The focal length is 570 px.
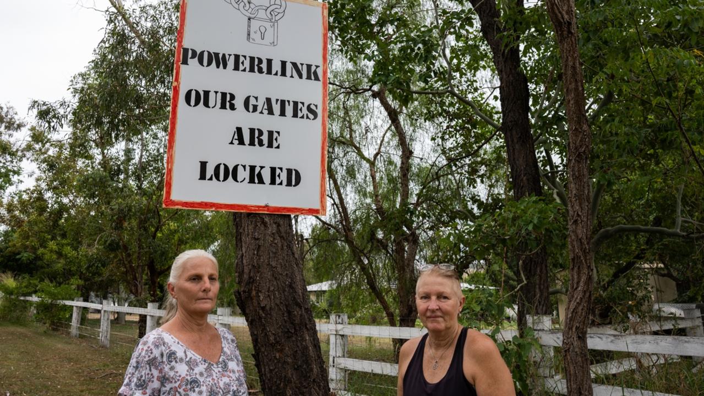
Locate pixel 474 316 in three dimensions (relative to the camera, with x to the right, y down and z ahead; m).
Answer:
(0.89, 0.87, 4.18)

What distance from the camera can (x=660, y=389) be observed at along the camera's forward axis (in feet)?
14.4

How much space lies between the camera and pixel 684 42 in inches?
245

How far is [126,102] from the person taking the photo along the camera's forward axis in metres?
11.3

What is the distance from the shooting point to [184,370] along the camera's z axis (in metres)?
2.08

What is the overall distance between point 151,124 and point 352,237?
5.85 m

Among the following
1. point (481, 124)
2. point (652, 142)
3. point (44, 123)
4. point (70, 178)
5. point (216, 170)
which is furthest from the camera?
point (70, 178)

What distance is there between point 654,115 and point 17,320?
20.5 meters

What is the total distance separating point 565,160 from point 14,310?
1915 centimetres

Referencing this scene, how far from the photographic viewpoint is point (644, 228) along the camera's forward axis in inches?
299

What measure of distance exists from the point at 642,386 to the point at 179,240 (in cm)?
1621

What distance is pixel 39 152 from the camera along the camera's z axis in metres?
23.1

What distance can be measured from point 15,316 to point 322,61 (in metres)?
21.1

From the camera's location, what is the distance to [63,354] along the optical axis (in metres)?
12.3

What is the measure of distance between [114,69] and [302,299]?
9693 mm

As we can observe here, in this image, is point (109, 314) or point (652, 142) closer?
point (652, 142)

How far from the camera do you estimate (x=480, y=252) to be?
5.41m

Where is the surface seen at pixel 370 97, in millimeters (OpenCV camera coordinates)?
(344, -1908, 10875)

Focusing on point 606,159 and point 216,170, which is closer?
point 216,170

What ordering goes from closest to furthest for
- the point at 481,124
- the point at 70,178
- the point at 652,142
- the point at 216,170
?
the point at 216,170
the point at 652,142
the point at 481,124
the point at 70,178

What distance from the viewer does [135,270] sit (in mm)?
17719

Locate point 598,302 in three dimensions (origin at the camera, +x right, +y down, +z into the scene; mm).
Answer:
(3585, 1516, 8367)

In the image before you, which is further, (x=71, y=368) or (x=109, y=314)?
(x=109, y=314)
